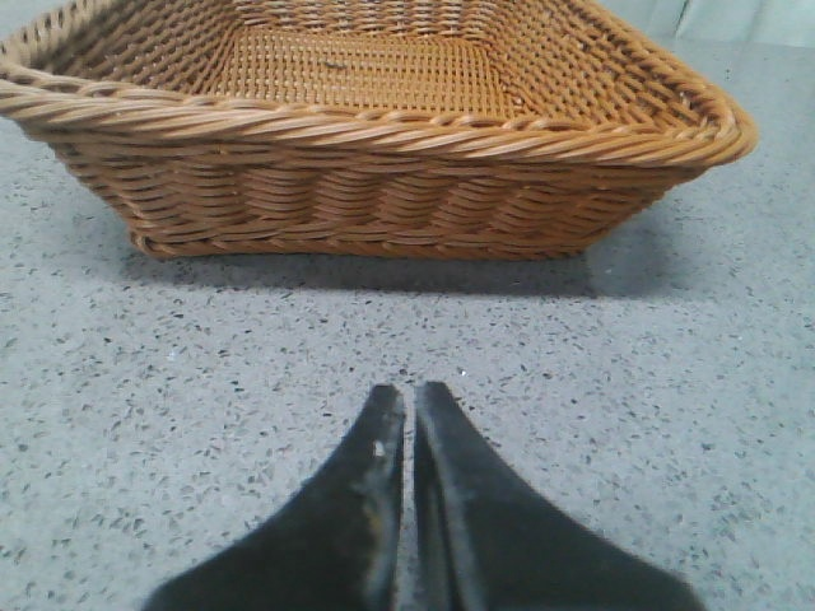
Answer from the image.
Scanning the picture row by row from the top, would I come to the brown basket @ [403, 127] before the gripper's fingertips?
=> Yes.
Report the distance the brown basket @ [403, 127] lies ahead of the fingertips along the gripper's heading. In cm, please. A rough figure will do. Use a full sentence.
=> Measured along the approach axis, the fingertips are short of the brown basket @ [403, 127] by 8 cm.
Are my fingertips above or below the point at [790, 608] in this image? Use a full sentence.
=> In the image, the fingertips are above the point at [790, 608].
